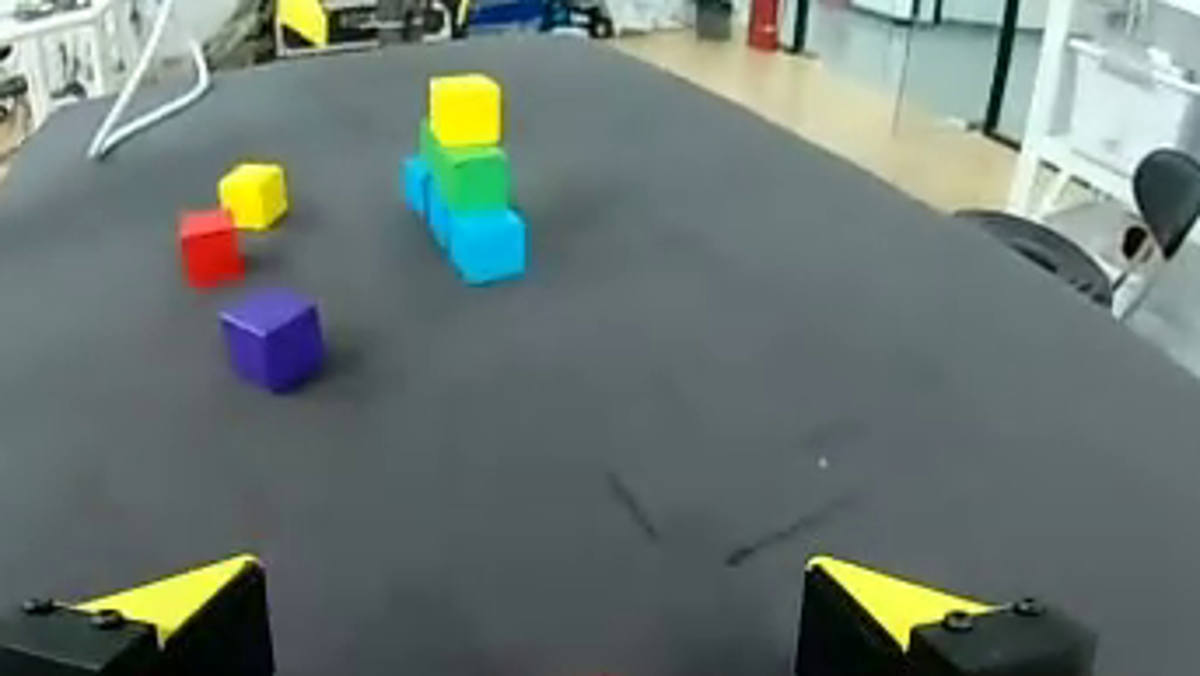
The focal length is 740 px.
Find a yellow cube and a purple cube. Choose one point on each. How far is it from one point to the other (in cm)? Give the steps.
Yellow cube: at (463, 99), depth ≈ 36.4 cm
Purple cube: at (271, 327), depth ≈ 27.8 cm
Offset in the image plane ≈ 13.1 cm
Depth offset = 36.4 − 27.8 = 8.6 cm
Straight-line distance = √(offset in the image plane² + depth offset²) = √(13.1² + 8.6²) = 15.7 cm
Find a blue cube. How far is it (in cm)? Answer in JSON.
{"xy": [488, 239], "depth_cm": 36.3}
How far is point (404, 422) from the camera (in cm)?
27.9
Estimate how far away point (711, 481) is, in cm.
25.5
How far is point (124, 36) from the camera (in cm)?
332.4
